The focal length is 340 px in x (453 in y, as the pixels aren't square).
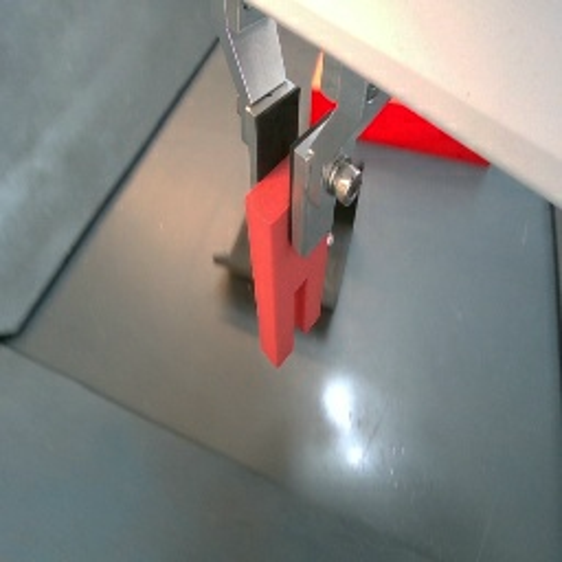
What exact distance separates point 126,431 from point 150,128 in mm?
315

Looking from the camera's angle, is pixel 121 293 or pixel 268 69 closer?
pixel 268 69

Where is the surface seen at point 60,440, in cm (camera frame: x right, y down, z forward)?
(-15.6, 8.7, 24.8)

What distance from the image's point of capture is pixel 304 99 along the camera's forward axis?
491mm

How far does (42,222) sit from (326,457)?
0.344m

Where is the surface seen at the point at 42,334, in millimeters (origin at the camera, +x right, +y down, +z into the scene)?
(-235, 41, 344)

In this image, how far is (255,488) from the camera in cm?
26.0

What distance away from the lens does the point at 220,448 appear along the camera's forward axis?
0.956ft

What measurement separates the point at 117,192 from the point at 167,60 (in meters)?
0.178

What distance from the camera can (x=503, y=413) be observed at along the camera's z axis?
0.968 feet

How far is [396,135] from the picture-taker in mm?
433

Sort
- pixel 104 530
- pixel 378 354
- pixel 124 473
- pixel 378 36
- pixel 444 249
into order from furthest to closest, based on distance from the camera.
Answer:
pixel 444 249, pixel 378 354, pixel 124 473, pixel 104 530, pixel 378 36

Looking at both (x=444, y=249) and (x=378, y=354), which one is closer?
(x=378, y=354)

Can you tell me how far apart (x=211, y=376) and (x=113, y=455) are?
0.096 metres

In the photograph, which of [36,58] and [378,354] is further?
[36,58]

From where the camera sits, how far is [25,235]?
35.6 centimetres

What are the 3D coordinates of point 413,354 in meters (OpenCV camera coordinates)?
(0.131, 0.052, 0.321)

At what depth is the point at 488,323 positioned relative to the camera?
332mm

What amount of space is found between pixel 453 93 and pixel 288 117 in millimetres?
82

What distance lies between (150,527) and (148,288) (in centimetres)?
19.5

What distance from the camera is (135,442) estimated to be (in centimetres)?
26.7

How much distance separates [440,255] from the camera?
0.368 meters

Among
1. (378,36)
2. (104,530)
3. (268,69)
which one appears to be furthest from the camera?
(104,530)
